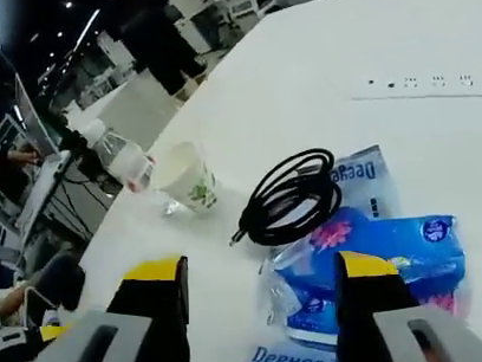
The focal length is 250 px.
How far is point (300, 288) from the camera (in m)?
0.160
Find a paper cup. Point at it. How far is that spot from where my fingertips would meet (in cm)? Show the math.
Where the fingertips would meet: at (280, 253), depth: about 12.8 cm
Paper cup: at (182, 176), depth: about 26.5 cm
Forward = object depth - fingertip depth = 26.5 - 12.8 = 13.7 cm
Right of the fingertips: about -9.6 cm
Down from the fingertips: about -2.8 cm
Distance = sqrt(forward^2 + right^2 + down^2) = sqrt(13.7^2 + (-9.6)^2 + (-2.8)^2) = 17.0 cm
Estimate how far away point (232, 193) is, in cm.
32.3
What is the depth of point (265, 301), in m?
0.202
